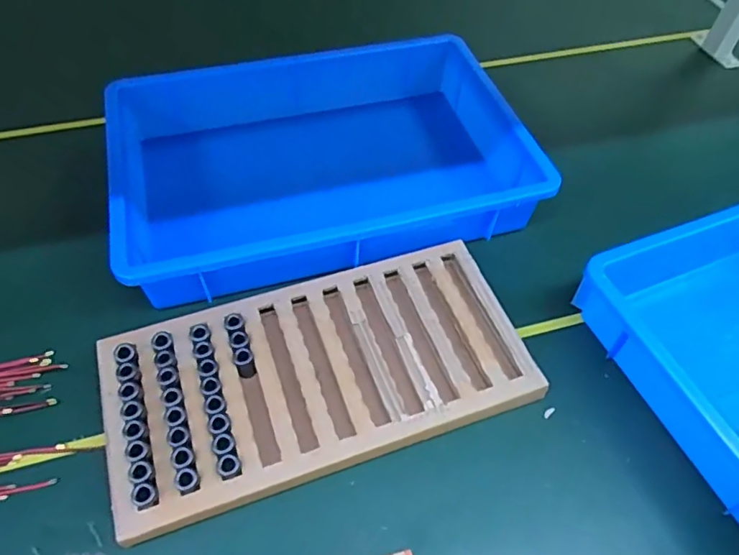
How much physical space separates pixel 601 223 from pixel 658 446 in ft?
0.870

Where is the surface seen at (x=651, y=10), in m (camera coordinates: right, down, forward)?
(0.516, -0.488, 0.985)

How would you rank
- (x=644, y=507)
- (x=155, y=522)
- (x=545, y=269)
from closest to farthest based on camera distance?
(x=155, y=522) → (x=644, y=507) → (x=545, y=269)

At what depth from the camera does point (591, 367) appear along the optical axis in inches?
19.87

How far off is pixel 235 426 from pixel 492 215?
12.76 inches

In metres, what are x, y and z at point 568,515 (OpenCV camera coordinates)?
(0.159, 0.189, 0.428)

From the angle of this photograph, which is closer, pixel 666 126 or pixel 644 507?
pixel 644 507

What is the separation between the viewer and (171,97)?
0.624 metres

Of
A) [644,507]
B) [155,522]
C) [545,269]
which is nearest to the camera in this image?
[155,522]

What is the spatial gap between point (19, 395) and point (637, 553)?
521 mm

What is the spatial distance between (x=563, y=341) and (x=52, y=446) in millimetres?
457

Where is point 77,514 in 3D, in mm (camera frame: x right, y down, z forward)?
(-220, 179, 406)

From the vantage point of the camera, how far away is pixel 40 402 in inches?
17.99

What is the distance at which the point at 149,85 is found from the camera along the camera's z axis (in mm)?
608

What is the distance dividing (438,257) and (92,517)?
0.371 m

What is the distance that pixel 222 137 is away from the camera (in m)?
0.674

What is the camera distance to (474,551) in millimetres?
410

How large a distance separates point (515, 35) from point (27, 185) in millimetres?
931

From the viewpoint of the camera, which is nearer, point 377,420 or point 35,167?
point 377,420

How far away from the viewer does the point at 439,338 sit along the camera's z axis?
0.491 metres

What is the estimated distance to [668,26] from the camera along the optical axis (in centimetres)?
97.6

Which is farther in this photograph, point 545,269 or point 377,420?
point 545,269

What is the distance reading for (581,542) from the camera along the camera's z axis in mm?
419
